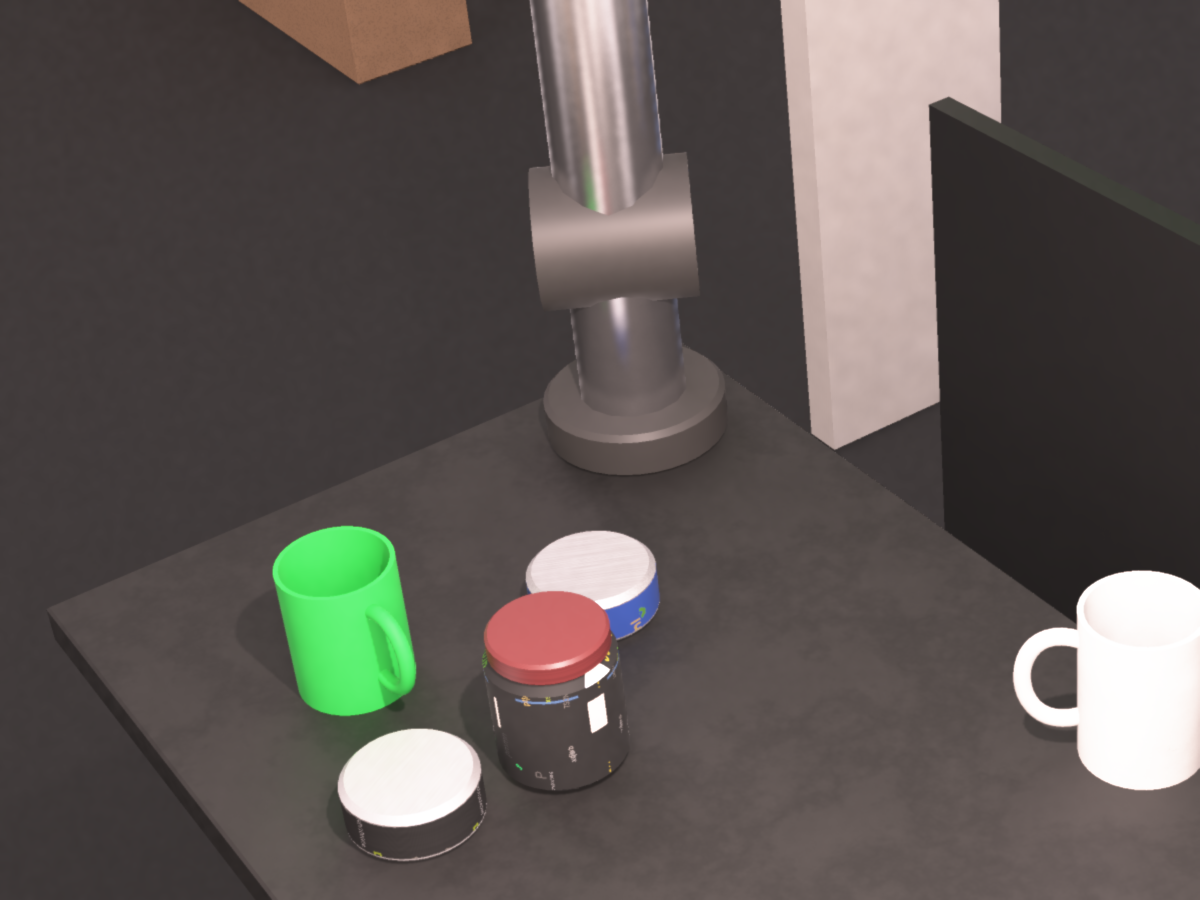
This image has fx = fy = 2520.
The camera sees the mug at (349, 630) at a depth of 5.1 ft.
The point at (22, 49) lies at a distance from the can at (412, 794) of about 11.2 ft.
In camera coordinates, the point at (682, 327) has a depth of 11.7 ft.
